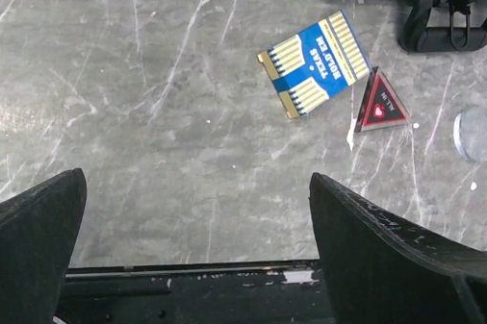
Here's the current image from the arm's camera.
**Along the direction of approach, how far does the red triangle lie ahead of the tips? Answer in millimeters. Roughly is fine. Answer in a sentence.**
Along where the gripper points, the separation between its tips and the red triangle is 196 millimeters.

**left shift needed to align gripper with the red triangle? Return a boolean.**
false

